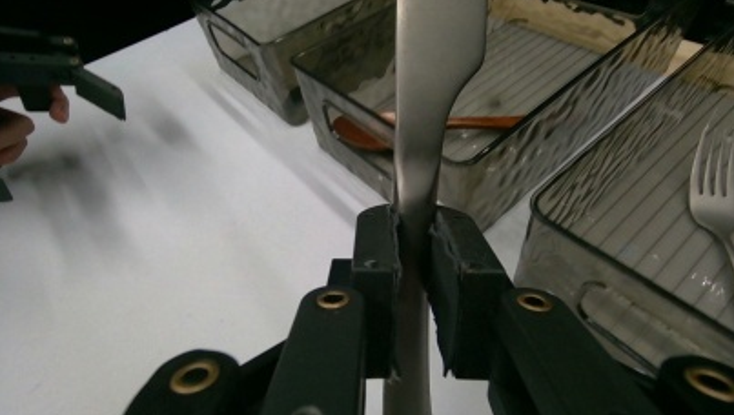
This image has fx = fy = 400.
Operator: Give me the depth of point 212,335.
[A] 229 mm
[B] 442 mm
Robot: A
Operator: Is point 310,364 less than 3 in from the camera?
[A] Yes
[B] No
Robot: A
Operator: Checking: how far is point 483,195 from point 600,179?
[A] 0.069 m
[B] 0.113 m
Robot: A
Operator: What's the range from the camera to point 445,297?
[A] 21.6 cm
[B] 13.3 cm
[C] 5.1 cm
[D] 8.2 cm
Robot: D
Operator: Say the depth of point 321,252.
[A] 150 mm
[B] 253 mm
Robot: B
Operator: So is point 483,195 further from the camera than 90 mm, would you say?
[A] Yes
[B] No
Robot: A
